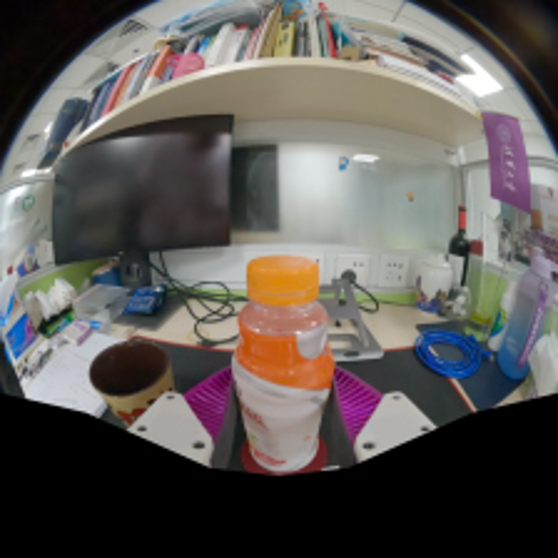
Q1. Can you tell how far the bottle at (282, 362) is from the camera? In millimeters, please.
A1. 94

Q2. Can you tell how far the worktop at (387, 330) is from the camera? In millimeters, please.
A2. 398

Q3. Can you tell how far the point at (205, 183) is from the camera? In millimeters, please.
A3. 422

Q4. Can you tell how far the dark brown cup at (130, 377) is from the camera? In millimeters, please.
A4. 168

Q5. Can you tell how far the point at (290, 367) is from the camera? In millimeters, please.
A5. 95

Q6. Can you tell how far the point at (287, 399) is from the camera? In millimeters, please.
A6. 94

